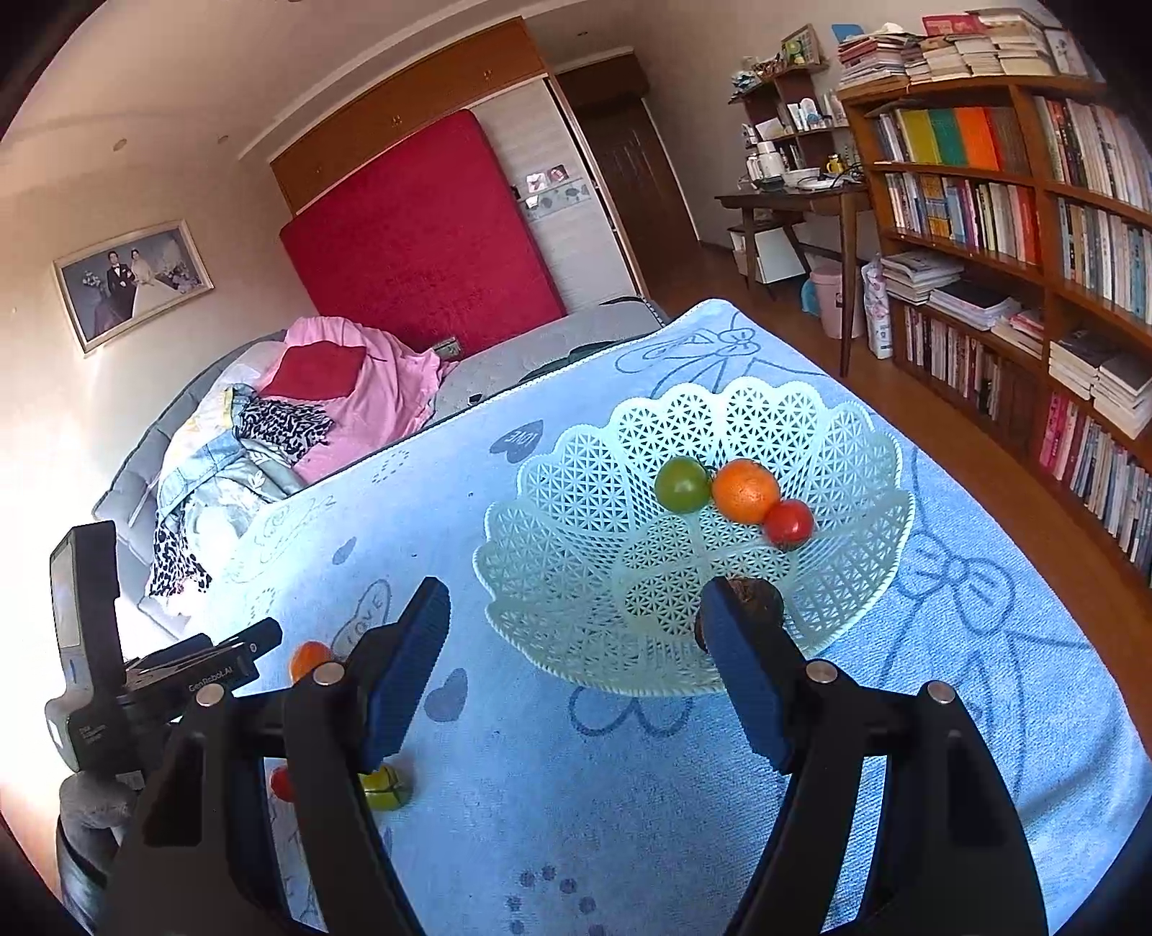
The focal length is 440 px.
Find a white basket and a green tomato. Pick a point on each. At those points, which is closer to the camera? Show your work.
White basket: at (577, 620), depth: about 21.3 cm
Green tomato: at (682, 484), depth: about 25.5 cm
Depths: 21.3 < 25.5
Closer: white basket
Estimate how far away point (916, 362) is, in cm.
134.0
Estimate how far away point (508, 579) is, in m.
0.216
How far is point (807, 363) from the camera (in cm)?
35.2
